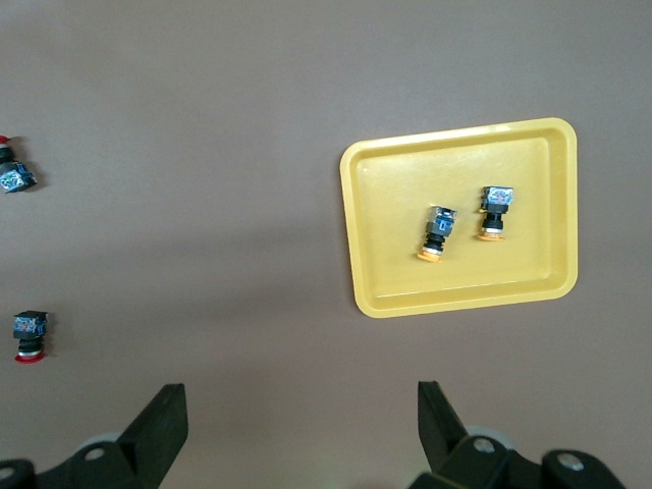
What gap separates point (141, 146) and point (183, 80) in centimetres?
11.7

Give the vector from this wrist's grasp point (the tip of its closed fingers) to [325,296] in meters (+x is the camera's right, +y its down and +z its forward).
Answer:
(0.006, 0.021, 0.463)

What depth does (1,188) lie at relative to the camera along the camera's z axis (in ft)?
1.98

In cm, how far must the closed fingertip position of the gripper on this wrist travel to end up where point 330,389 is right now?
52.5

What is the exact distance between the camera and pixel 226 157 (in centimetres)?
59.0

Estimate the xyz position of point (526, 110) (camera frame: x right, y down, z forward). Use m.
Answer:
(0.287, -0.197, 0.567)

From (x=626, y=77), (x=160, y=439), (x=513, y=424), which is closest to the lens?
(x=160, y=439)

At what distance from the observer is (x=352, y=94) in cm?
56.9

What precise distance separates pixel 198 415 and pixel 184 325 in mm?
163

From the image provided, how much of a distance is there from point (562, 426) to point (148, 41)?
2.929ft

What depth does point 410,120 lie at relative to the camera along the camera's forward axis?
57.4 centimetres

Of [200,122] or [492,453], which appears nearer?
[492,453]

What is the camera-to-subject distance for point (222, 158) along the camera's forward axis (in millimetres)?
591

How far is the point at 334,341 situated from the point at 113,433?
0.42 meters

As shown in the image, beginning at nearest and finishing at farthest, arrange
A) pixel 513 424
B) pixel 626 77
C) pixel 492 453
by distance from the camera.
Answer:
pixel 492 453
pixel 626 77
pixel 513 424

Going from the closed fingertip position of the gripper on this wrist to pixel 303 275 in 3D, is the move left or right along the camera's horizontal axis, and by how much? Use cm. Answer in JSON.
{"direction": "left", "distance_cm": 2.9}

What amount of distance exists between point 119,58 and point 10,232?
326mm

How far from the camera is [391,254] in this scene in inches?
24.09

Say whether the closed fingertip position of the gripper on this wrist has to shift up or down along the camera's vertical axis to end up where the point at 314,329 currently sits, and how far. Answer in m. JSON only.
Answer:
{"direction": "down", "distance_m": 0.075}

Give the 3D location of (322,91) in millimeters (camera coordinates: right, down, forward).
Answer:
(-9, -224, 570)

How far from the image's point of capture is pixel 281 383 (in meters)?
0.66

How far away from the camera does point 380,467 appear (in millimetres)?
682

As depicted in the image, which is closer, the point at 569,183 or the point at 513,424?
the point at 569,183

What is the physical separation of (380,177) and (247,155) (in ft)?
0.66

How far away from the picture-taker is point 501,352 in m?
0.64

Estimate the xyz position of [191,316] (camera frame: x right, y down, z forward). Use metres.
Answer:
(-0.223, 0.114, 0.639)

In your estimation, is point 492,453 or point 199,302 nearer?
point 492,453
